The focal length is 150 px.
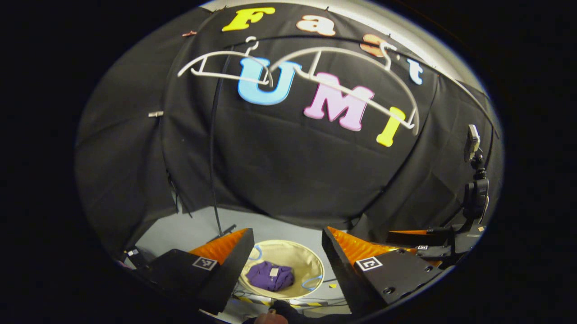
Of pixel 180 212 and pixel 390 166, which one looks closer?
pixel 390 166

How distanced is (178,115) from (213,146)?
340mm

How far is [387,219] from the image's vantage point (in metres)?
0.82

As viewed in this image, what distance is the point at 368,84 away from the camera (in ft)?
1.89

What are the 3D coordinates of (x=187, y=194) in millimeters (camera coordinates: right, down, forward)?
(-798, 270, 924)

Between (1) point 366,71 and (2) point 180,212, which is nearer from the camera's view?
(1) point 366,71

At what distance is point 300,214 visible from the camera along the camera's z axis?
3.446ft

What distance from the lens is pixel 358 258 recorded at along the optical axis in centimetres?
6.4

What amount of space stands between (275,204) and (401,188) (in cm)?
93.0

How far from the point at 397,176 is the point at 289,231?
37.45 inches

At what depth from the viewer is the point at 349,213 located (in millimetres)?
1035

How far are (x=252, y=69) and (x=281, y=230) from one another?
48.74 inches

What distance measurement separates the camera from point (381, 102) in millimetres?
613

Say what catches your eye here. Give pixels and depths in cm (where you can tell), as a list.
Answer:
- black cloth wall [288, 171]: 86.6 cm
- thin black pole [211, 153]: 54.4 cm
- purple clothes [270, 276]
- grey floor [189, 229]: 83.4 cm
- round cream hamper [311, 265]

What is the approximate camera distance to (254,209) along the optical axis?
1.08 metres

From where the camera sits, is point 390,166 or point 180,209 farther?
point 180,209

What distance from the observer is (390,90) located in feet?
1.83

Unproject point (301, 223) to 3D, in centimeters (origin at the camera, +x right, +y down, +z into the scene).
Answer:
(11.2, 54.2, 107.8)
